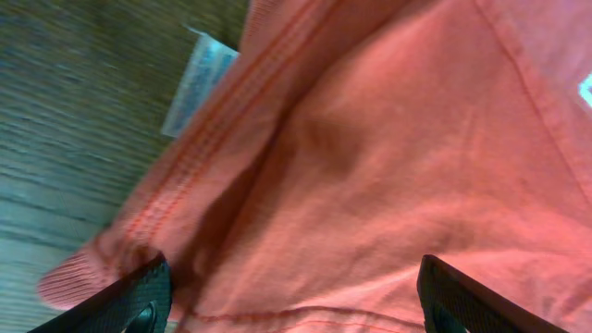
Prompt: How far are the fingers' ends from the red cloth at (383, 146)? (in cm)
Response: 6.6 cm in a straight line.

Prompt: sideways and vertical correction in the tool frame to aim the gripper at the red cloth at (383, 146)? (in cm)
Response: Move 3.8 cm to the right and 2.3 cm up.

